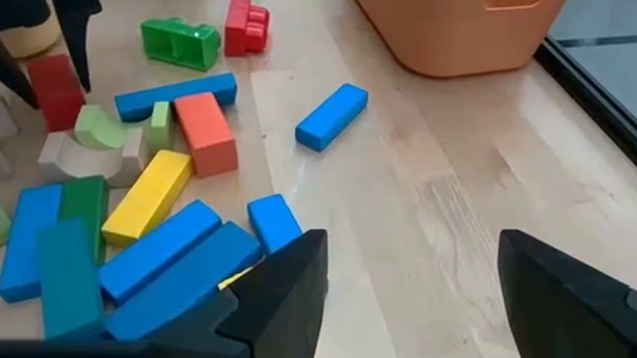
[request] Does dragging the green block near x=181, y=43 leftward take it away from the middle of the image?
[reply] yes
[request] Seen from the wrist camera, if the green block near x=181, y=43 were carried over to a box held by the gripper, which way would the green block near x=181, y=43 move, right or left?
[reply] right
